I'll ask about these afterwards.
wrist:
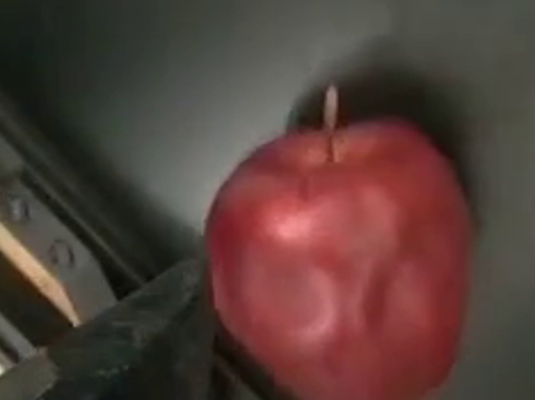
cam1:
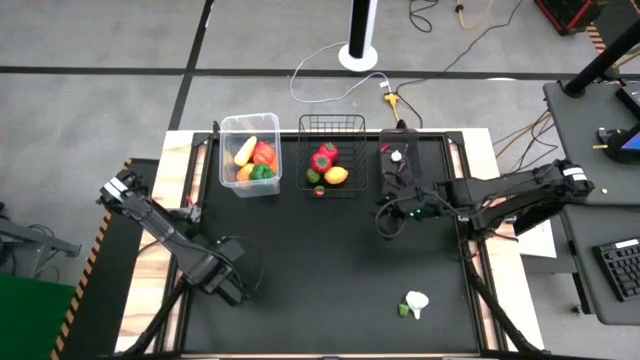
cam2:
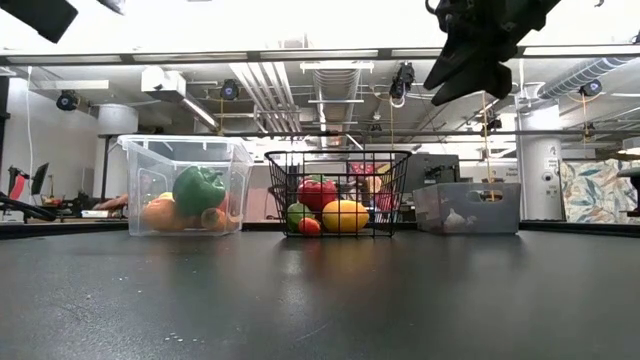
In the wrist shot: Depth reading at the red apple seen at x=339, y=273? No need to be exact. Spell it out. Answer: One hundred sixty-seven millimetres.
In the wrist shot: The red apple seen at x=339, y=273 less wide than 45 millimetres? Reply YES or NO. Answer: NO.
